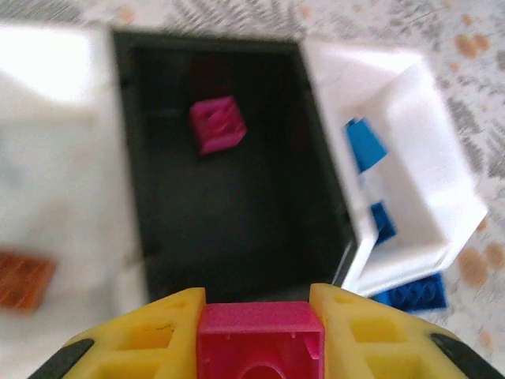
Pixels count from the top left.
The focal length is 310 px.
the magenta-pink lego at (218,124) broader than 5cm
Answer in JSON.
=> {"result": false}
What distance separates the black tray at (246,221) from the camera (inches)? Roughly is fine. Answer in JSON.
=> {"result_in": 9}
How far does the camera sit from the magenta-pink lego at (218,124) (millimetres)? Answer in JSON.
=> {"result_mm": 231}
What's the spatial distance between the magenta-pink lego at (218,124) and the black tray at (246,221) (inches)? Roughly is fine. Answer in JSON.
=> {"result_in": 3}
